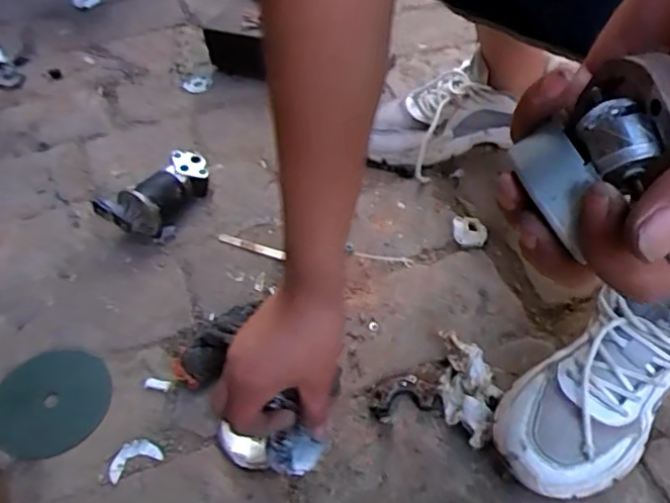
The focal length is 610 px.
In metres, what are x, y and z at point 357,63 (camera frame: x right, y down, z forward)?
(0.013, -0.109, 0.352)

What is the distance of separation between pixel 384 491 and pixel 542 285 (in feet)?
0.880

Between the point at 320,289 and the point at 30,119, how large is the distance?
0.611m

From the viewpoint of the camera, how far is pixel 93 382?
1.824ft

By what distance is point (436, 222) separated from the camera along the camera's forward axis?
2.218 ft

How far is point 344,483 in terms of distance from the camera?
487 mm

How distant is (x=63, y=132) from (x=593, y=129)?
2.475 feet

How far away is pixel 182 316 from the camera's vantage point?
60.4 cm

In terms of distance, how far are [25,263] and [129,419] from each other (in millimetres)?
231

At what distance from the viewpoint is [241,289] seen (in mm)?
622

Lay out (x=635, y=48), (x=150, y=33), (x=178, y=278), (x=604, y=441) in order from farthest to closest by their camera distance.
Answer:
(x=150, y=33) > (x=178, y=278) > (x=604, y=441) > (x=635, y=48)

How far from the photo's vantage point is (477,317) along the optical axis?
23.23 inches

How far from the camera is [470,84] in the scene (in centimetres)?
68.6

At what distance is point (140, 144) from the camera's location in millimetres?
775

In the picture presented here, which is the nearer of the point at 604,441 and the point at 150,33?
the point at 604,441

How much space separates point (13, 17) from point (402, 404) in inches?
34.49

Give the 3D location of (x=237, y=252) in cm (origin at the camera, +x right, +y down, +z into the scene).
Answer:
(-10.4, 0.1, 65.6)

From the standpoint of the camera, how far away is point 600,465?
1.454 ft

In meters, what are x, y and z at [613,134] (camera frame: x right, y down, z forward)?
(0.086, -0.036, 0.185)

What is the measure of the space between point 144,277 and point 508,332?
1.235 ft

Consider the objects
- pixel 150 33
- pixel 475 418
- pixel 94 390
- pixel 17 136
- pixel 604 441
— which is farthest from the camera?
pixel 150 33

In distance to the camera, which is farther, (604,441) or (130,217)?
(130,217)

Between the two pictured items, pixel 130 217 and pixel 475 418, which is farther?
pixel 130 217
